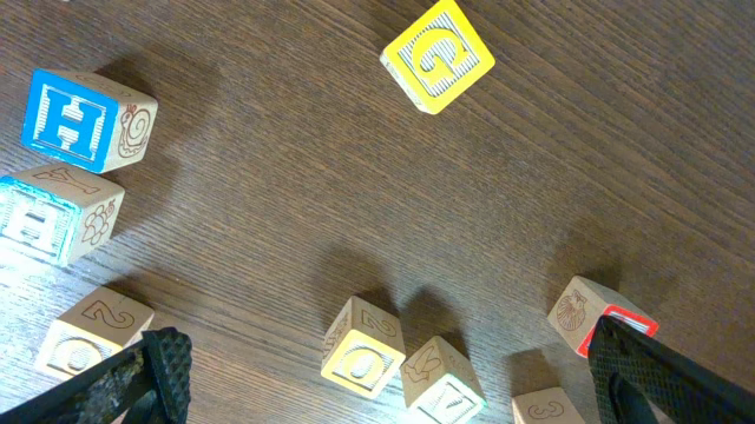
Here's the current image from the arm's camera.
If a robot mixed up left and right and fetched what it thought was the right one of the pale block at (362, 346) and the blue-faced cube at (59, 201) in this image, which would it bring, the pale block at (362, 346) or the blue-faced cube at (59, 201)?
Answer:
the blue-faced cube
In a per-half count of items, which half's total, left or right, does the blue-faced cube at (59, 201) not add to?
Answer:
right
